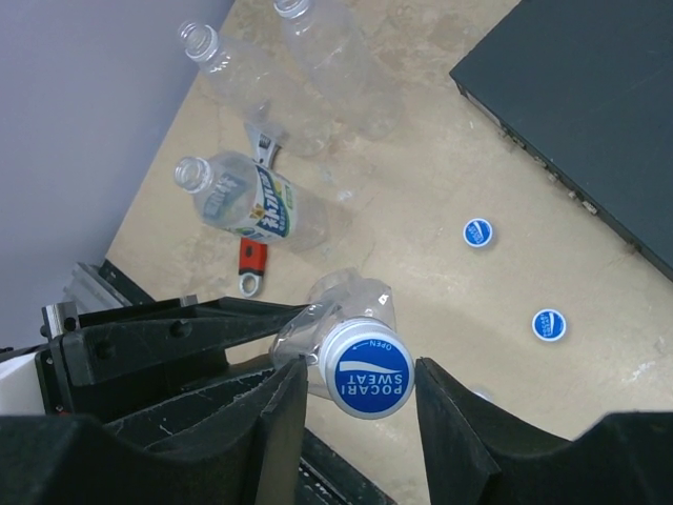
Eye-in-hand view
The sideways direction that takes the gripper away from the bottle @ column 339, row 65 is right.
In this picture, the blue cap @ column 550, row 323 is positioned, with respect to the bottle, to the right.
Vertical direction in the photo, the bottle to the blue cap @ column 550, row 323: down.
